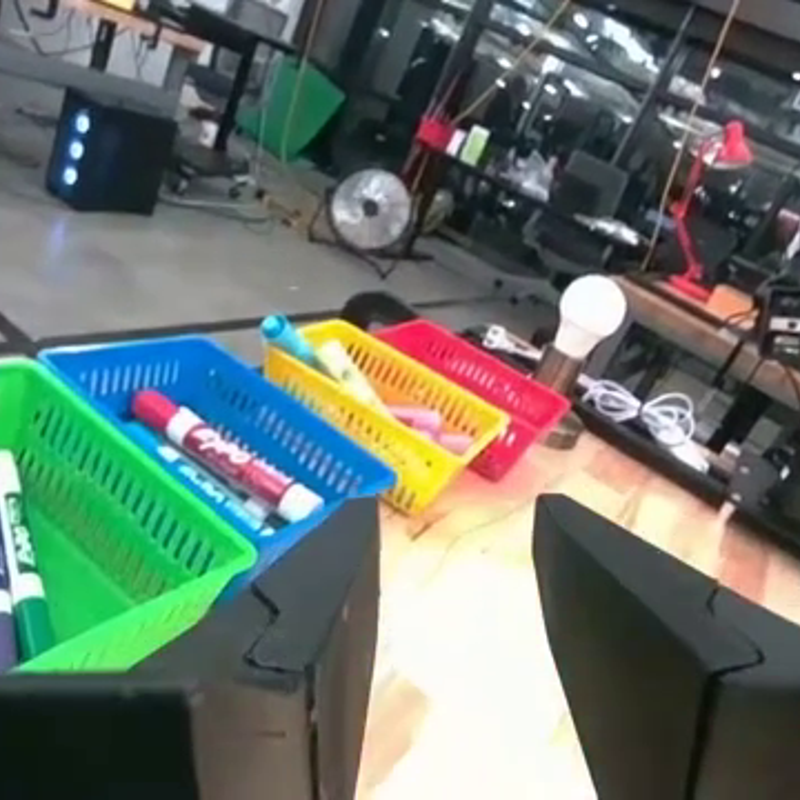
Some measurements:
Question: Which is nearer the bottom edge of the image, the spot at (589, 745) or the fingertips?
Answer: The spot at (589, 745) is closer to the bottom edge than the fingertips.

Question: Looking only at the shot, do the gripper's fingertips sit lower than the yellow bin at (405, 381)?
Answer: Yes.

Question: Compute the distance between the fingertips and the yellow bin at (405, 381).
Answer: Something like 42.8cm.

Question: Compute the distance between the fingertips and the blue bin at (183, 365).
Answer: Something like 33.2cm.

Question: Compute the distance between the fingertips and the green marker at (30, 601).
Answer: Something like 22.1cm.

